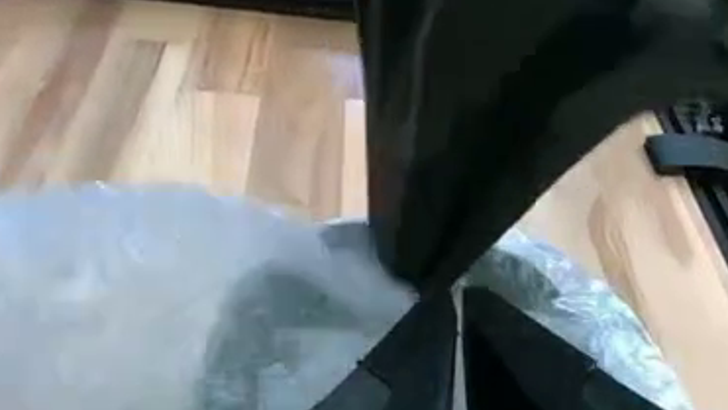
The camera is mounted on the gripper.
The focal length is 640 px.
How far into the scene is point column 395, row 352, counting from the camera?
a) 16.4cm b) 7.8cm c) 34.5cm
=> b
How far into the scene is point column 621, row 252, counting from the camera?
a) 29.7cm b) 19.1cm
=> a
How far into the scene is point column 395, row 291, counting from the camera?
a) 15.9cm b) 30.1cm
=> a
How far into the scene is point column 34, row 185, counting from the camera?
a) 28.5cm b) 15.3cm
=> a
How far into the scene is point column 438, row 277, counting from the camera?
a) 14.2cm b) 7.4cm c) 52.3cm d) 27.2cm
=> a
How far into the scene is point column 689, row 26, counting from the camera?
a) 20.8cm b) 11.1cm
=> b
